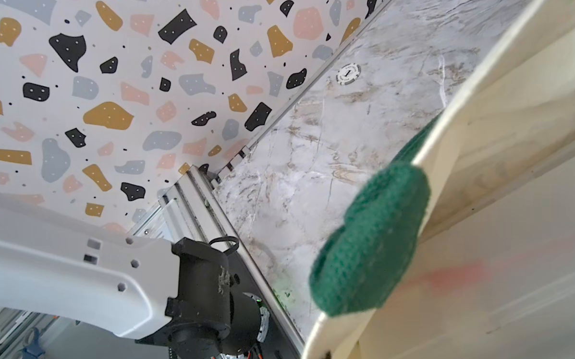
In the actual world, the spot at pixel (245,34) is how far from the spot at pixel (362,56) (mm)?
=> Best guess: 192 millimetres.
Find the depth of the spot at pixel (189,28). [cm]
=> Approximately 50 centimetres.
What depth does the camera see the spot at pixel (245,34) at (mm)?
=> It's about 540 millimetres away.
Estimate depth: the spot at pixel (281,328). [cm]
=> 36 centimetres from the camera.
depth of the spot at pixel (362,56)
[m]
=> Approximately 0.52 metres.
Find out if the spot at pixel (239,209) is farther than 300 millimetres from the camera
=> Yes.
